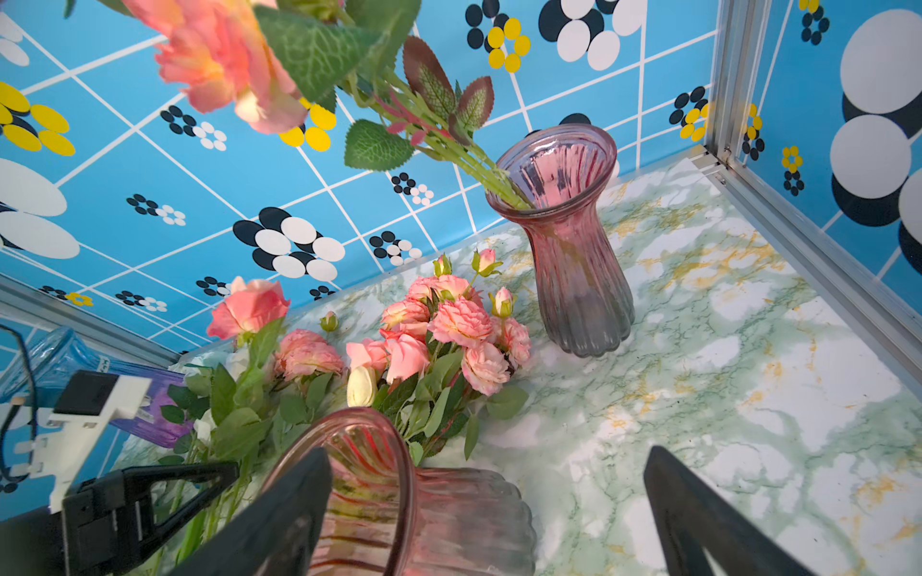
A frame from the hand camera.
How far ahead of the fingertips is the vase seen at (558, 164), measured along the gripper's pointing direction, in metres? About 0.216 metres.
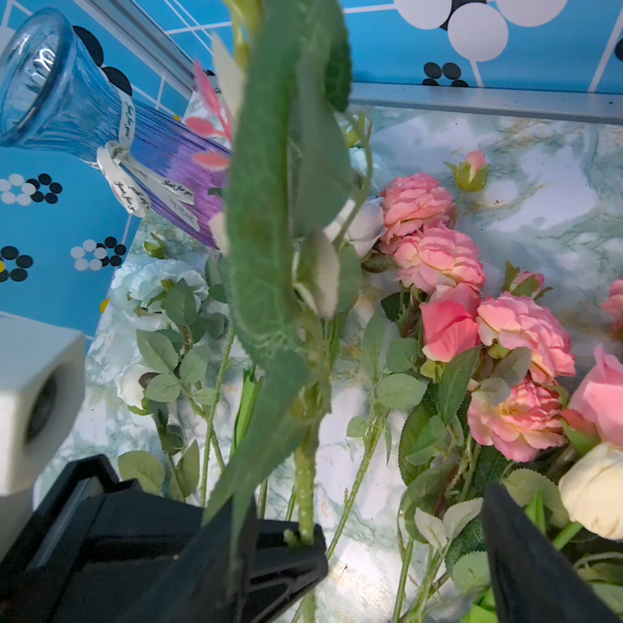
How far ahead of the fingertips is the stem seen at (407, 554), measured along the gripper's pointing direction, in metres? About 0.103 metres.
